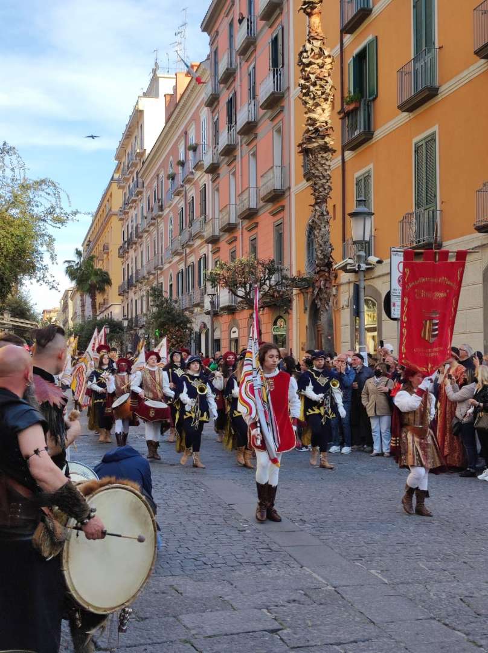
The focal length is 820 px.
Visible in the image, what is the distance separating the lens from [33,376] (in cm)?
414

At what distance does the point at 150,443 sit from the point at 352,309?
429 inches

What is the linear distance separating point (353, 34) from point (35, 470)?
22.0 m

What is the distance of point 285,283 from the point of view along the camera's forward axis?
26828 mm

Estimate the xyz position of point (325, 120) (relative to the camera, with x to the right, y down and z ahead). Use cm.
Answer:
(174, -437, 1733)

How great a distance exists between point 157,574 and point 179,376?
709cm

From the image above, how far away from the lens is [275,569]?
20.5 ft

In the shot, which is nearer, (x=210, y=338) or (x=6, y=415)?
(x=6, y=415)

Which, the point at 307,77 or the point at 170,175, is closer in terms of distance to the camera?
the point at 307,77

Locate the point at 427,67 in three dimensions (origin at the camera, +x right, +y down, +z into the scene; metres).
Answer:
(4.18, -5.90, 18.62)

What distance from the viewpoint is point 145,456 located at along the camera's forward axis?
44.9 feet

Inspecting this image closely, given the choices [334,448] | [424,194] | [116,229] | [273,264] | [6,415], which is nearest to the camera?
[6,415]

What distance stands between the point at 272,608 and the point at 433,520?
347cm

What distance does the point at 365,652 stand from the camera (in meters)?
4.45

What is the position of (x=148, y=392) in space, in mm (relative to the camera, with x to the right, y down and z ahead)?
(-1580, 1082, 13484)

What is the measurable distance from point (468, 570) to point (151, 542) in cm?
324

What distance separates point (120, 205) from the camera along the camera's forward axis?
74812mm

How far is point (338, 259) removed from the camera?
23.4 metres

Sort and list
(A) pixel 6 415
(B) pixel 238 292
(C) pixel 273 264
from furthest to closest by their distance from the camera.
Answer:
1. (B) pixel 238 292
2. (C) pixel 273 264
3. (A) pixel 6 415

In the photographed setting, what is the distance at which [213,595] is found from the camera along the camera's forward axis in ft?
18.2

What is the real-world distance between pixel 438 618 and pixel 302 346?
21.4 metres

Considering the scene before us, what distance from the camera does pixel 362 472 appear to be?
468 inches

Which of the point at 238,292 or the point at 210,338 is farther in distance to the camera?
the point at 210,338
